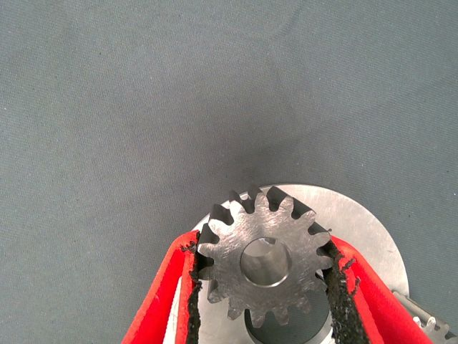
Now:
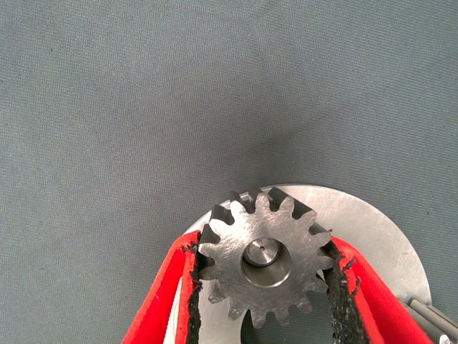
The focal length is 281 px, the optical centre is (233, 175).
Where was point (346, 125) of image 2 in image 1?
[344, 135]
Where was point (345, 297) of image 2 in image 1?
on the gripper
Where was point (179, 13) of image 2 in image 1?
[210, 31]
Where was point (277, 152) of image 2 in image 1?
[284, 154]
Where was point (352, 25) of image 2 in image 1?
[354, 52]
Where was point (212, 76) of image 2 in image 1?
[234, 86]
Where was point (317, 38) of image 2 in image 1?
[324, 60]
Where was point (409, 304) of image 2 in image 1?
hidden
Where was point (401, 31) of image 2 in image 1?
[394, 60]
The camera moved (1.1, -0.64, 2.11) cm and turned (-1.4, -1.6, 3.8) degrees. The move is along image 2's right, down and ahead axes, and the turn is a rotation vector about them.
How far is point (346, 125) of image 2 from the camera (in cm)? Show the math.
Same point in image 1: (344, 135)
Lens distortion: small
With the camera's turn undone = (344, 135) rotated by (1.4, 1.6, -3.8) degrees = (350, 120)
Shift in y = 120 - 125 = -5 px, too small to triangulate
Estimated depth ≈ 13.7 cm
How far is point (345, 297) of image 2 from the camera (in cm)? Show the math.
Same point in image 1: it moves with the camera, so can't triangulate
Estimated depth ≈ 7.5 cm
